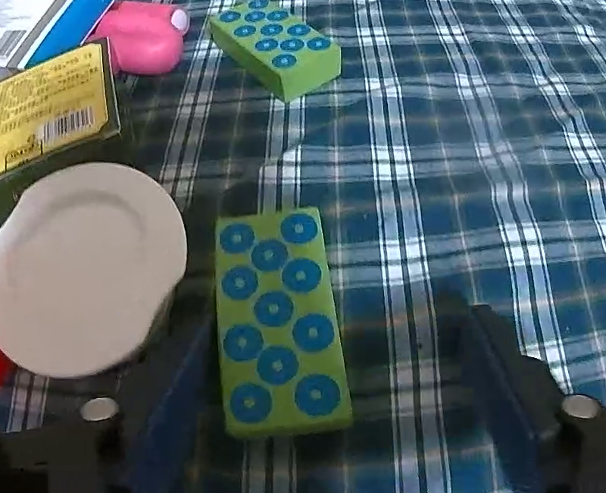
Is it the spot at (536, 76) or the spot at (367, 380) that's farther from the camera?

the spot at (536, 76)

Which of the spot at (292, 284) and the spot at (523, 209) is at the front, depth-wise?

the spot at (292, 284)

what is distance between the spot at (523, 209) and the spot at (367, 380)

3.0 inches

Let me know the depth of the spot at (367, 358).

4.9 inches

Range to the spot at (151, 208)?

5.0 inches

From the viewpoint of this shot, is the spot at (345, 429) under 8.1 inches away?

yes

